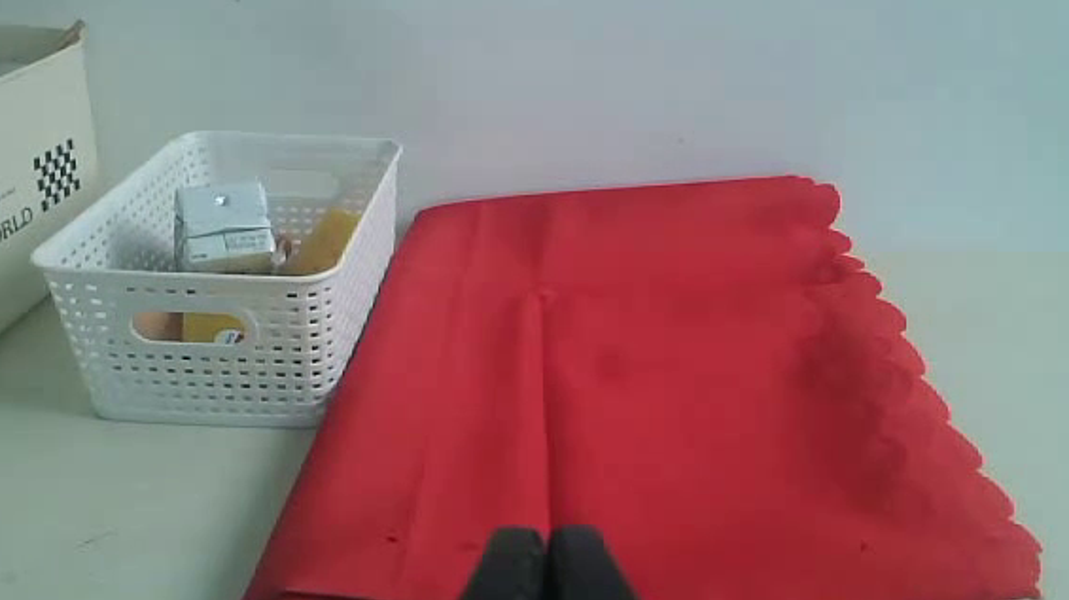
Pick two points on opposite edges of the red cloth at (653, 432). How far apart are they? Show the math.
Actual span: about 31.1 cm
Opposite edges: (337, 394), (977, 472)
Span in the image = sqrt((977 - 337)^2 + (472 - 394)^2) = 645 px
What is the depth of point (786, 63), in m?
0.629
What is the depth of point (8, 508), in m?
0.415
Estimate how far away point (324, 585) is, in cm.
34.8
